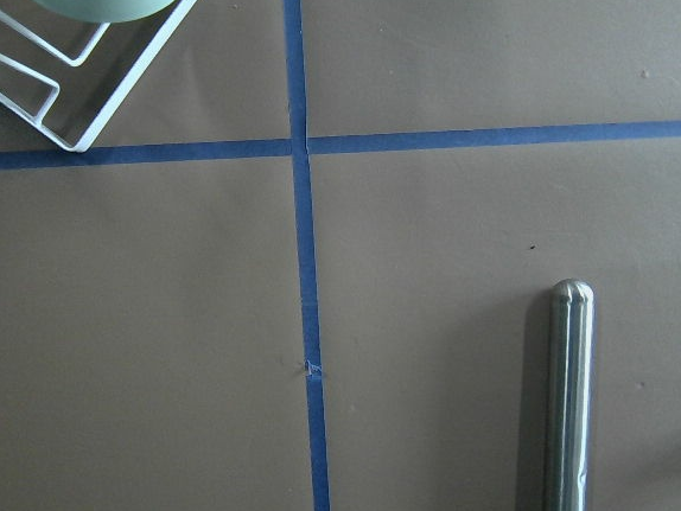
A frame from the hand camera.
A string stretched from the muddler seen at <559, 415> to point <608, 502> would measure 80 millimeters.
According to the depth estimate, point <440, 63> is 317 millimeters from the camera.
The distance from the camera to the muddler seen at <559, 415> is 332 millimeters.
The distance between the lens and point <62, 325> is 321 millimeters.
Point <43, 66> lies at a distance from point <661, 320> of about 394 millimeters.
